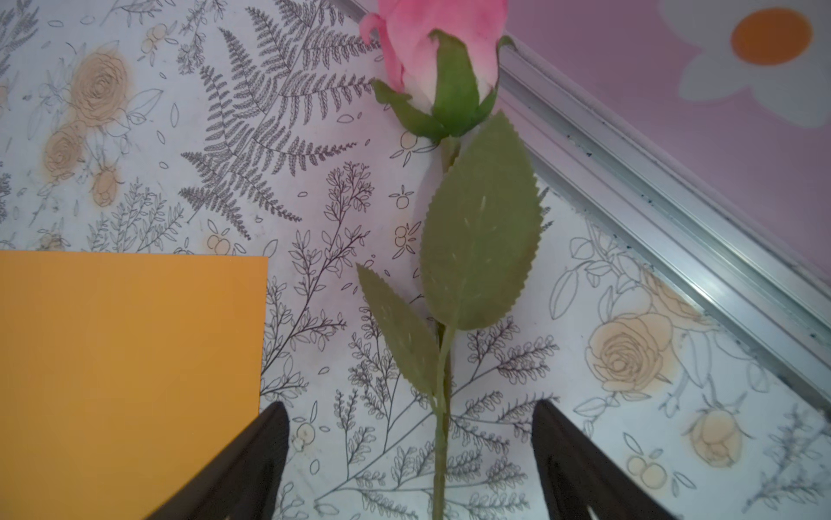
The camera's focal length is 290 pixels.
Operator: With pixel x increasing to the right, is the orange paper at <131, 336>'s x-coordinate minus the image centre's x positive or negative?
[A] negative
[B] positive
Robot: A
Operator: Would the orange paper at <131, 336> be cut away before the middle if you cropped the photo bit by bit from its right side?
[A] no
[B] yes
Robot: A
